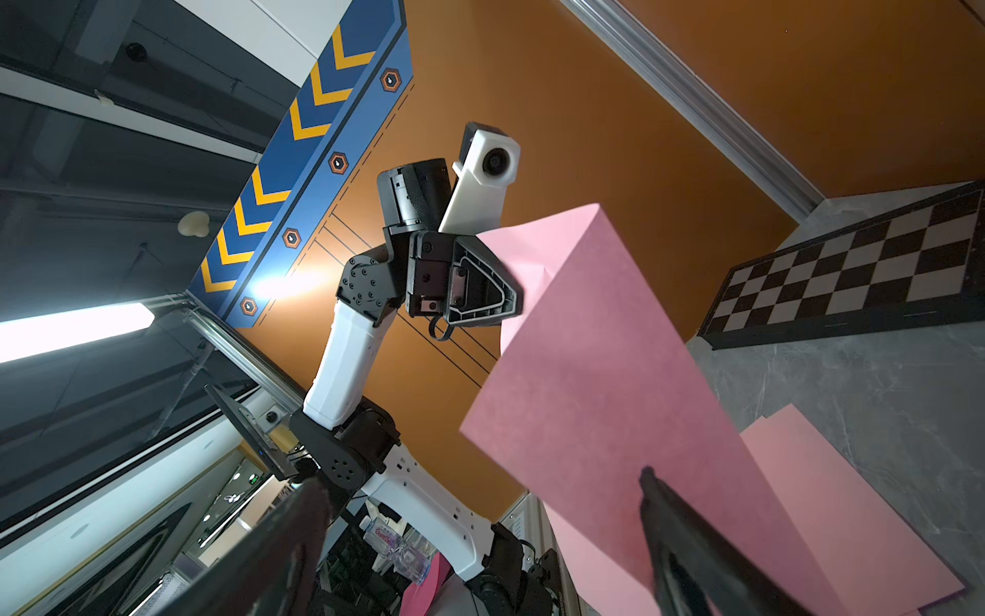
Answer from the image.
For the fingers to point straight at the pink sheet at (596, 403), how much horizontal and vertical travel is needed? right 30 mm; up 23 mm
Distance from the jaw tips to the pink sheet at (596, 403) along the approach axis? 10 mm
